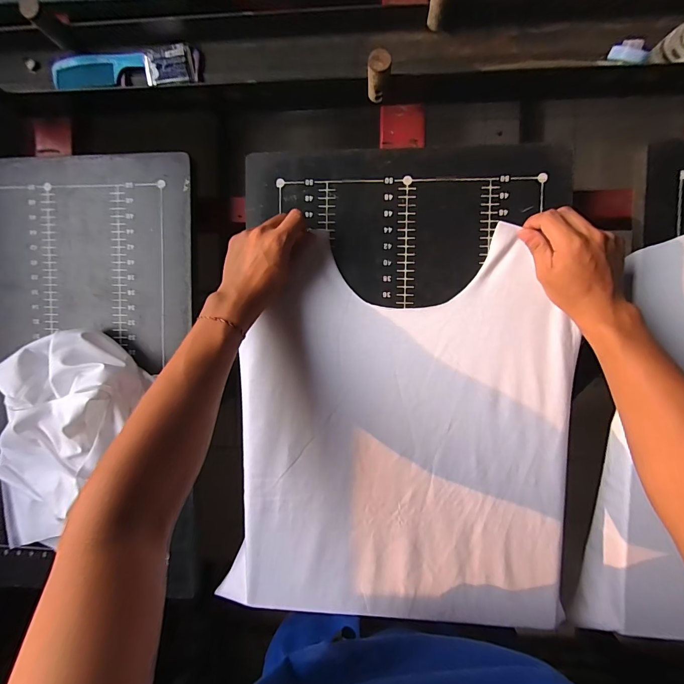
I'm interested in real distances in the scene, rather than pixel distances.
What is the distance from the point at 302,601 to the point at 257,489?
16.4 cm

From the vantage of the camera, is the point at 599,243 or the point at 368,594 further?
the point at 368,594

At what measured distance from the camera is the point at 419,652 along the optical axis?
0.359 metres

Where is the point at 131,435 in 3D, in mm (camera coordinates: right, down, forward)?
(-176, 78, 284)

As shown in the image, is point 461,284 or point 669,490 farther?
point 461,284

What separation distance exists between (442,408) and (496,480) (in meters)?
0.112

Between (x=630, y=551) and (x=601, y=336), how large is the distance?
28.6 cm

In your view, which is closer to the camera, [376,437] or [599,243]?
[599,243]

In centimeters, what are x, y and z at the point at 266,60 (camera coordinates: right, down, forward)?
(-9.5, -35.8, 43.2)

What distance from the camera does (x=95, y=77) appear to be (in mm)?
473

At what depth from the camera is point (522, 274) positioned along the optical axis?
40.8 centimetres

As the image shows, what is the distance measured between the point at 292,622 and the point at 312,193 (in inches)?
23.53

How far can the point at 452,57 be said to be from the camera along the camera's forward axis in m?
0.407

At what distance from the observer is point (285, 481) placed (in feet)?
1.472

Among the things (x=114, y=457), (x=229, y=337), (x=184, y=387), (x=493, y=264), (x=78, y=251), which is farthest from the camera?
(x=78, y=251)

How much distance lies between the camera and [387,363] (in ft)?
1.407

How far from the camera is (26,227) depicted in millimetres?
461

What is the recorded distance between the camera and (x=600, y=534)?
0.463 meters

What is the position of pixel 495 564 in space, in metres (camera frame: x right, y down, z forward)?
(0.195, 0.282, 0.431)

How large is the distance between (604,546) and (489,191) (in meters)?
0.489

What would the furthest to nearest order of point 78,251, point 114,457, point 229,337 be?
point 78,251 > point 229,337 > point 114,457

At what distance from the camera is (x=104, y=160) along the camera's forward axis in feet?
1.473

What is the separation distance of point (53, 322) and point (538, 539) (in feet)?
2.299
